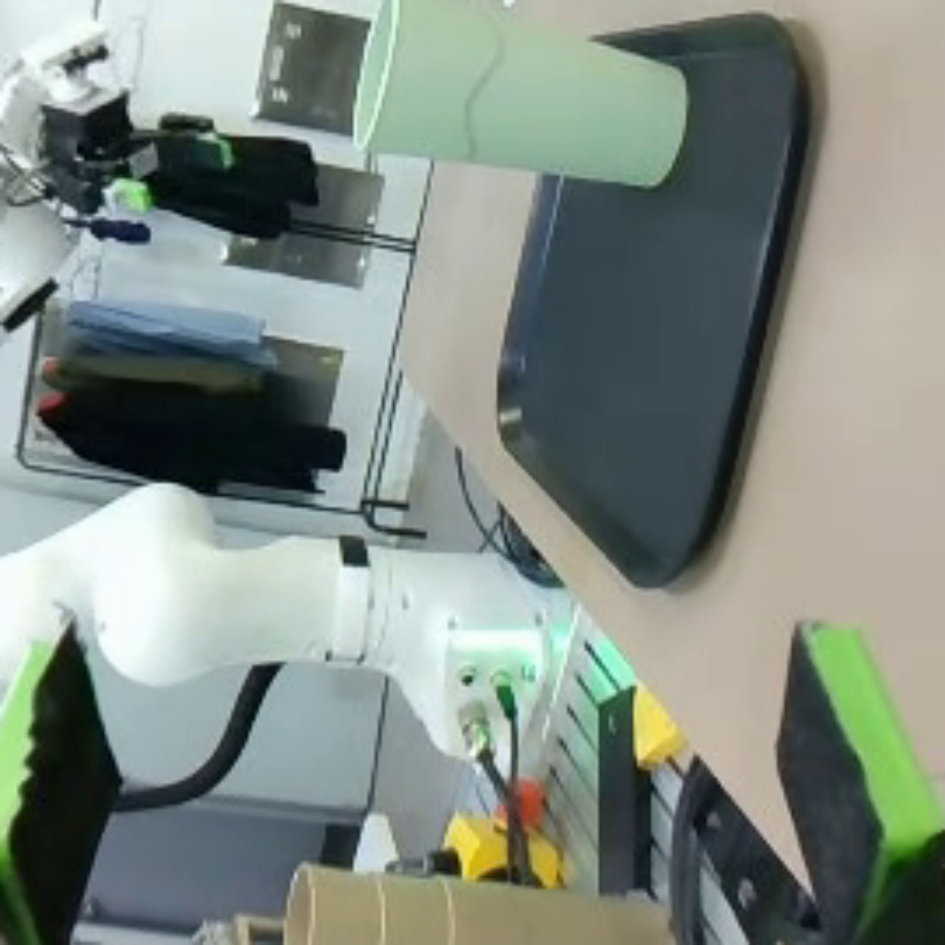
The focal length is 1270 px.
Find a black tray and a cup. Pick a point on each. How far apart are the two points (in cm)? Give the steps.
Black tray: pixel (645, 299), depth ≈ 64.0 cm
Cup: pixel (467, 82), depth ≈ 59.6 cm
Offset across the image ≈ 13.8 cm
Depth offset = 64.0 - 59.6 = 4.4 cm
Total distance = √(offset across the image² + depth offset²) = √(13.8² + 4.4²) = 14.5 cm
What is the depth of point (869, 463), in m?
0.43
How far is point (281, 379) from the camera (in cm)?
428.9
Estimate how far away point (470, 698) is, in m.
1.05
